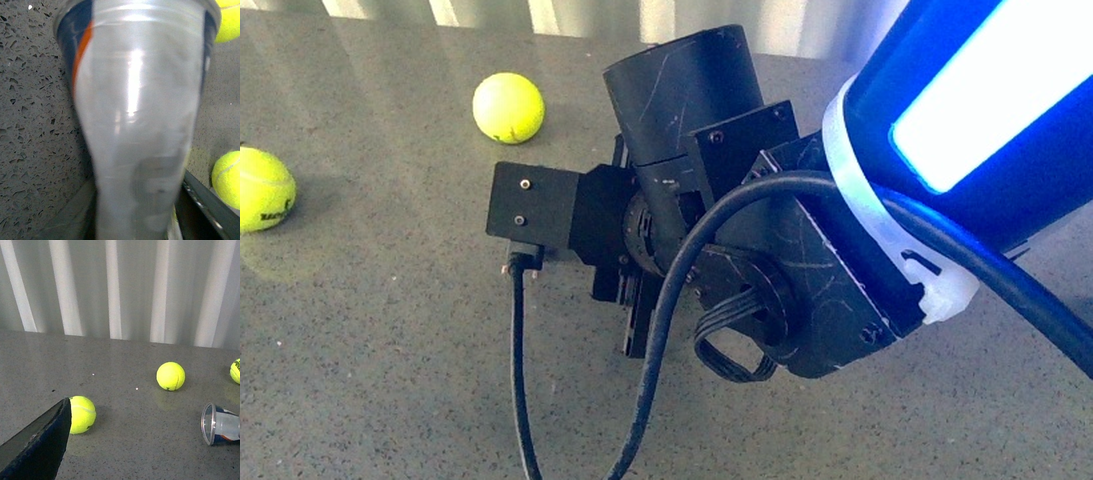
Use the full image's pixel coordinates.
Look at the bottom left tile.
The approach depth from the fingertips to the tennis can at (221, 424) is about 8.0 inches.
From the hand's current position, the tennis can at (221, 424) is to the right.
